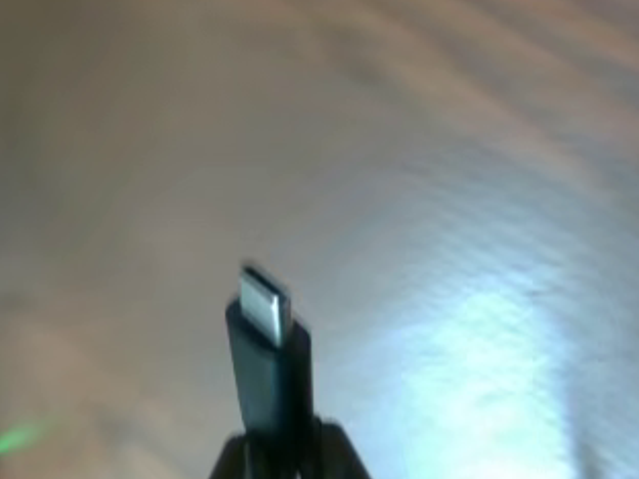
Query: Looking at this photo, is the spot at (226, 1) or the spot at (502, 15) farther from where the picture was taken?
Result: The spot at (226, 1)
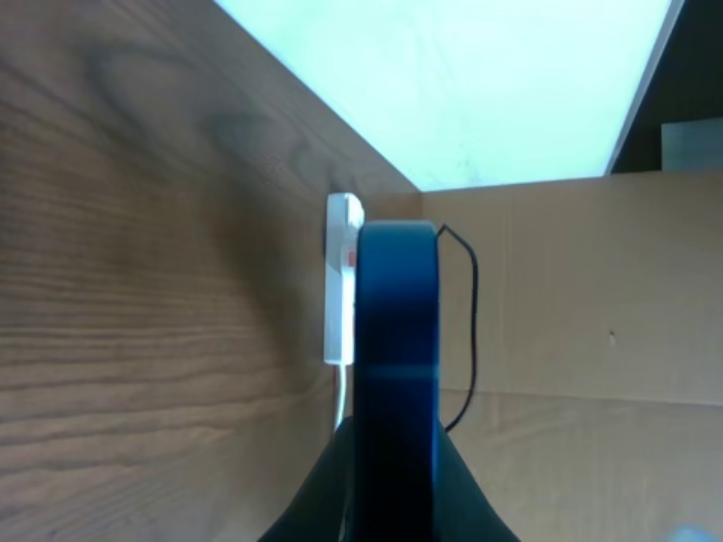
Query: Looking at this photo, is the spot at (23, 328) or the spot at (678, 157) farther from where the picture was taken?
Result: The spot at (678, 157)
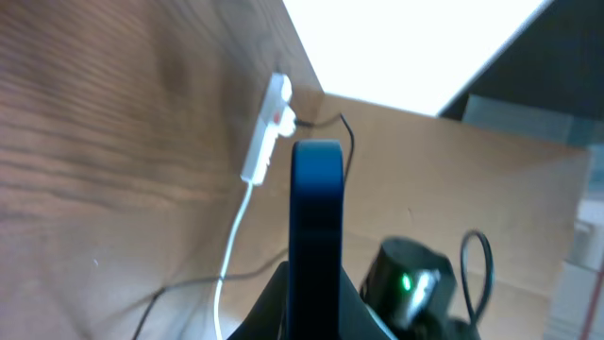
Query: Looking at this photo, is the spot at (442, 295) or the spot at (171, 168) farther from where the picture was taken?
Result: The spot at (171, 168)
